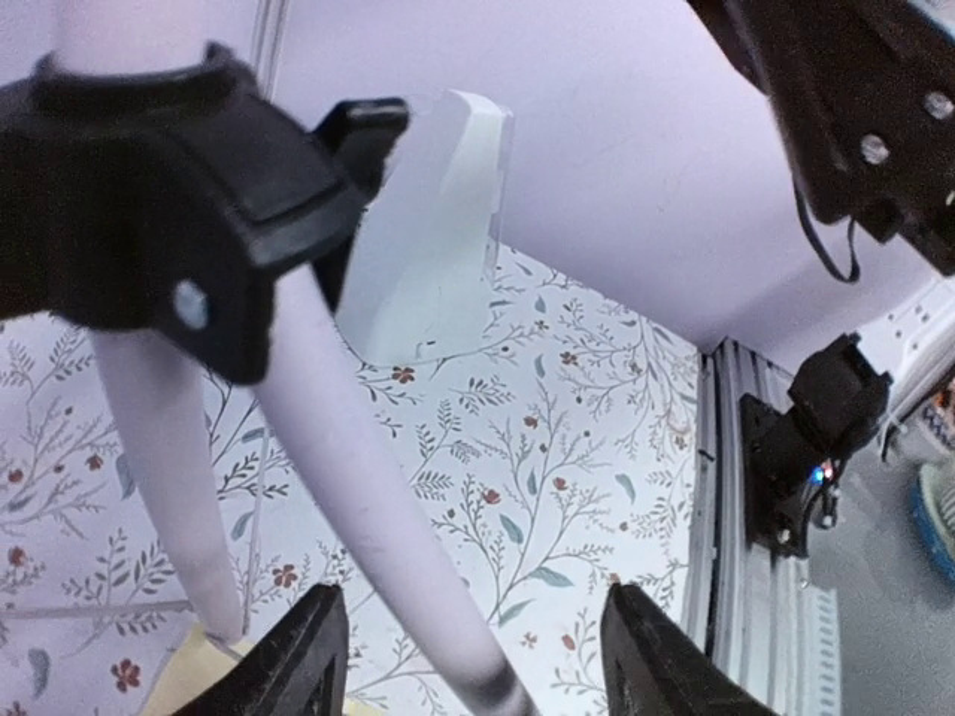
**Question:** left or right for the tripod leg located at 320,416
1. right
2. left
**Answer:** 2

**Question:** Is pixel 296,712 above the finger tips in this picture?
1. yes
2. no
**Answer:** 2

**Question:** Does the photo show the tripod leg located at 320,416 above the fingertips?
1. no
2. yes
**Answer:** 2

